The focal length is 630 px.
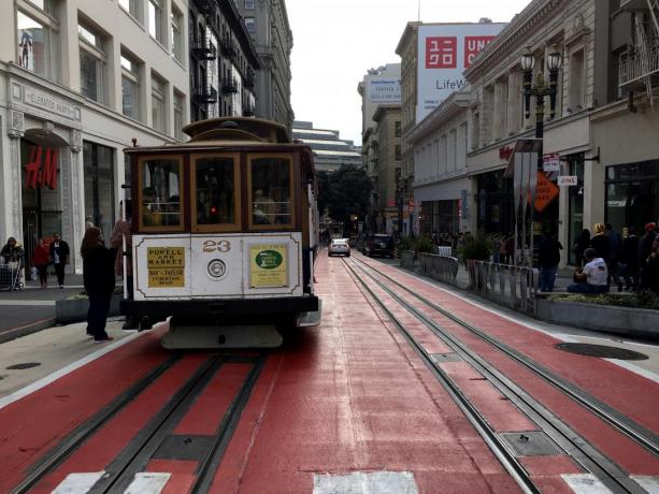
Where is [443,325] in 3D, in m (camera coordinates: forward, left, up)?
(11.37, -2.05, -1.42)

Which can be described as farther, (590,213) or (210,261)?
(590,213)

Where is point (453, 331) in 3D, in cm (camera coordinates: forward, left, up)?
(1076, -210, -144)

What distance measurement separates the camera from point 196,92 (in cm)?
4026

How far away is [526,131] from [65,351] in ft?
85.2

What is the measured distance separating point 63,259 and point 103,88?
33.0 feet

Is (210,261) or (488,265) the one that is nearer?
(210,261)

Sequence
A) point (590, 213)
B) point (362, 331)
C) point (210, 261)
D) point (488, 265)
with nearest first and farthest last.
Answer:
point (210, 261), point (362, 331), point (488, 265), point (590, 213)

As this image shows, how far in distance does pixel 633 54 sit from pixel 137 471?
21.1 m

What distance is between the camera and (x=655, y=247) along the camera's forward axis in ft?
38.6

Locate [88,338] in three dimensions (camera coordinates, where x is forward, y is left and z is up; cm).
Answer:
(1035, 397, -152)

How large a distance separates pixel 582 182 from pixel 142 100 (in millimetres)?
20327

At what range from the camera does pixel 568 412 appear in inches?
235

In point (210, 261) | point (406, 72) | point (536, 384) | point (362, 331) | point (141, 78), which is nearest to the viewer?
point (536, 384)

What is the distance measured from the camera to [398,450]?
4946mm

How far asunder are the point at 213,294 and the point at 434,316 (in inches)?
227

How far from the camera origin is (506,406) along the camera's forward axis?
6155 millimetres

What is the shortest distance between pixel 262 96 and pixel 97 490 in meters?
76.7

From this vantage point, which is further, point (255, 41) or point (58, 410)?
point (255, 41)

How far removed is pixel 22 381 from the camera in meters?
7.41

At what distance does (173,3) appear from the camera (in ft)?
114

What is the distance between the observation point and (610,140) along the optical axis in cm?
2238

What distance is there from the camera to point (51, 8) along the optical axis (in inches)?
848
